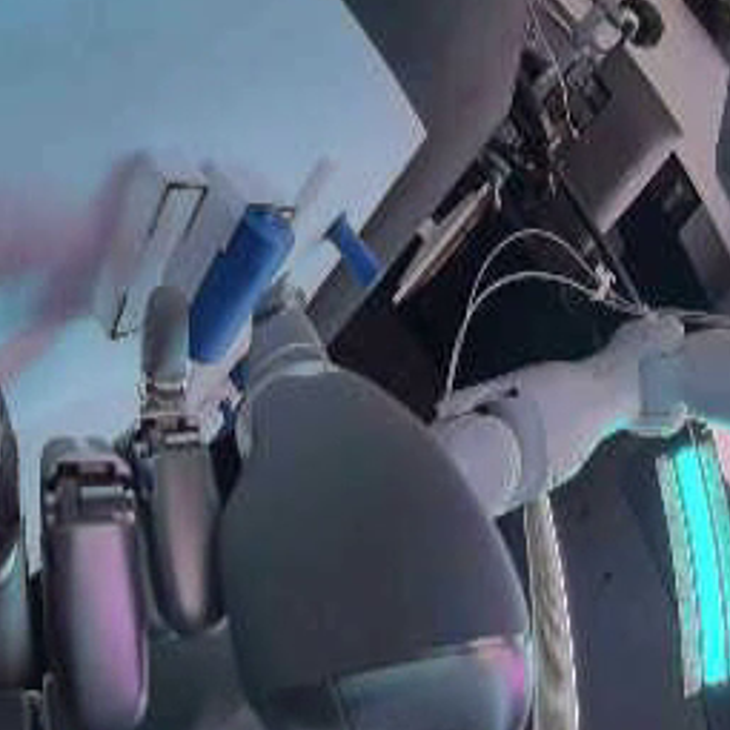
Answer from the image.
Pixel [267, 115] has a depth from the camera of 13.3 cm.
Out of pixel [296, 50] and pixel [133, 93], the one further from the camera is pixel [296, 50].
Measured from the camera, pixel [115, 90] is 7.2 cm away.
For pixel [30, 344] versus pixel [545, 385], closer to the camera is pixel [30, 344].
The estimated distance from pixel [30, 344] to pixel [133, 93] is 7.6 cm.
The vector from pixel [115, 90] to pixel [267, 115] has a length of 6.8 cm.
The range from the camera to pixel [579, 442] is 40.7 cm.
